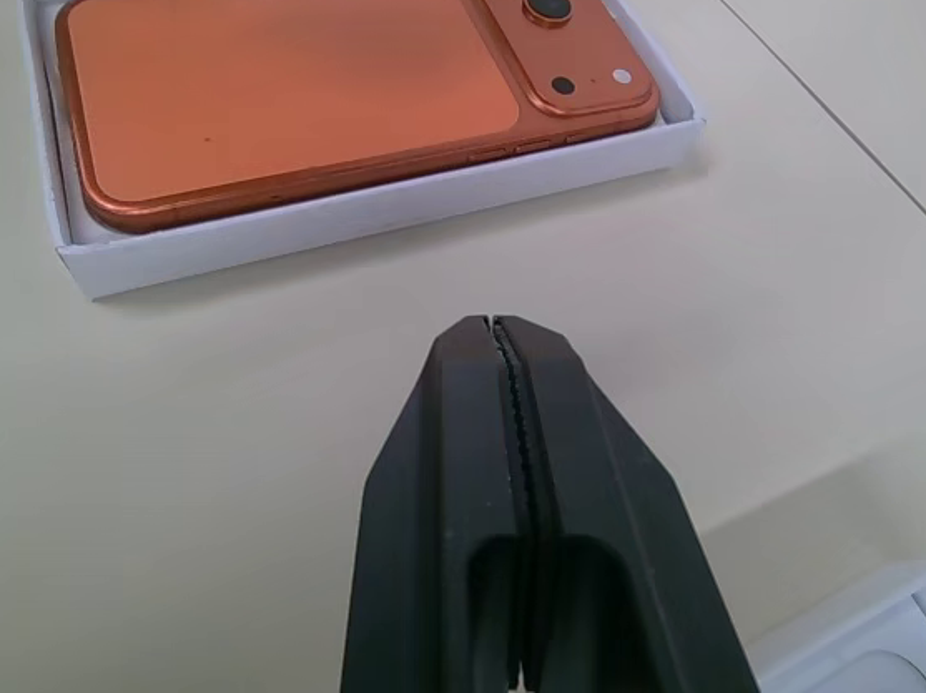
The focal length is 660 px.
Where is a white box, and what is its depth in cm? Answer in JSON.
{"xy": [112, 261], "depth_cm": 15.7}
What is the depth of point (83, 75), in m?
0.171
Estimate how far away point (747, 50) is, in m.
0.266
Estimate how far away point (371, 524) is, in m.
0.063
